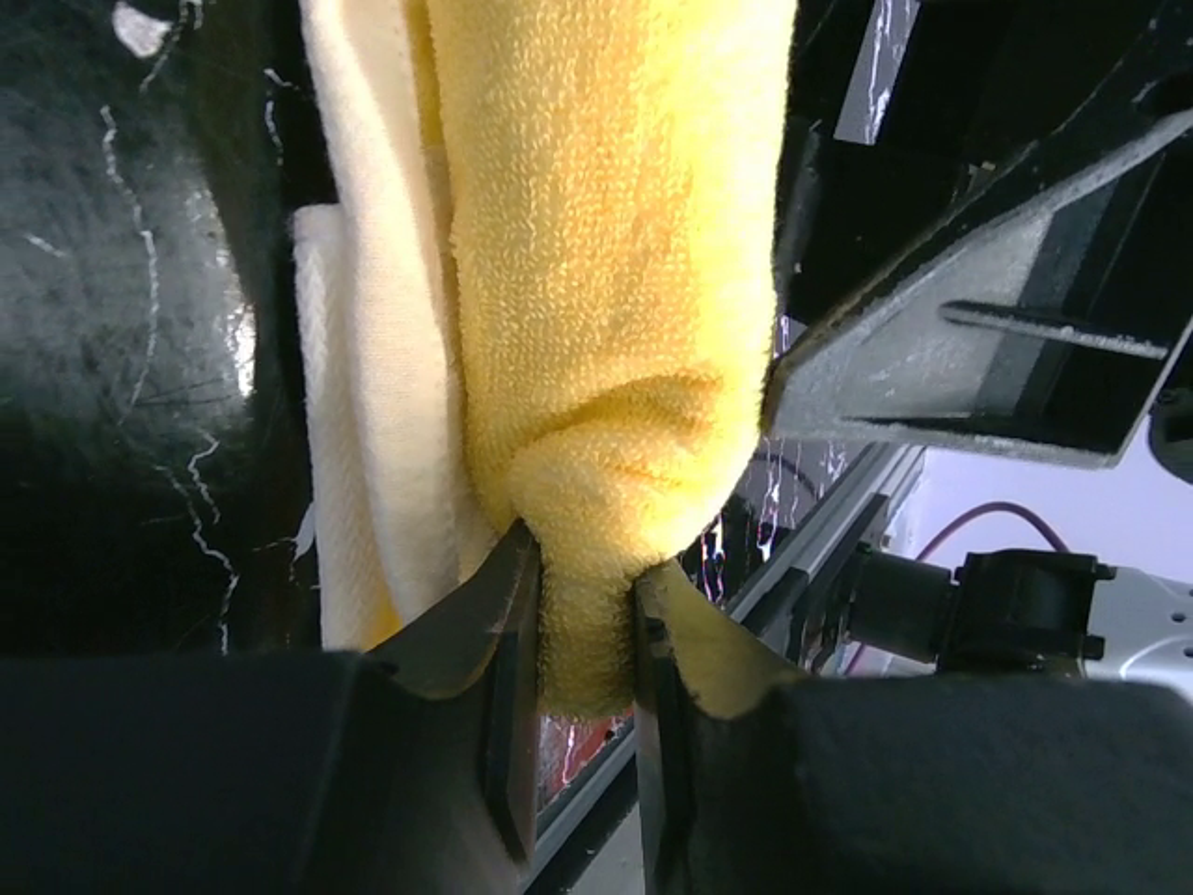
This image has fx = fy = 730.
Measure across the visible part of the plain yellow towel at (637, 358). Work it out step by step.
True size ~ 5.2 cm
Opposite edges: (463, 358), (767, 358)
Apparent size = 767 - 463 = 304 px
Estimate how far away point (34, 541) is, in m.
0.092
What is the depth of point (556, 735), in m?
0.215
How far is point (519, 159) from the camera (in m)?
0.110
